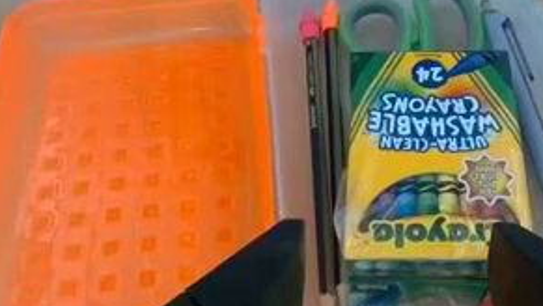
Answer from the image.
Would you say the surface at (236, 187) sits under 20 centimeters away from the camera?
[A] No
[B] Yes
[A] No
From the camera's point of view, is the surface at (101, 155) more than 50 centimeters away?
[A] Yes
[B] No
[B] No
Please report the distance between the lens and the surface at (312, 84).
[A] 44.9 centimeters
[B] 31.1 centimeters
[B] 31.1 centimeters
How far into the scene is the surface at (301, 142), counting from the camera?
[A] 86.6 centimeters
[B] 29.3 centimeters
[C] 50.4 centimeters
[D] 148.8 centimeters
[B] 29.3 centimeters
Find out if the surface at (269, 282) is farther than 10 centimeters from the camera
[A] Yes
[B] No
[B] No
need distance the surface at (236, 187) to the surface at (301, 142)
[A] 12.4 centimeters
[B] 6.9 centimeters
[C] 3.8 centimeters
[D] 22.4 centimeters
[C] 3.8 centimeters
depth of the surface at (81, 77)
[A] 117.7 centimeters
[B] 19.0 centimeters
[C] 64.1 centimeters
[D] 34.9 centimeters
[D] 34.9 centimeters
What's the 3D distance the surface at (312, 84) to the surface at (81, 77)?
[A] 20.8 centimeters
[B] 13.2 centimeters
[B] 13.2 centimeters
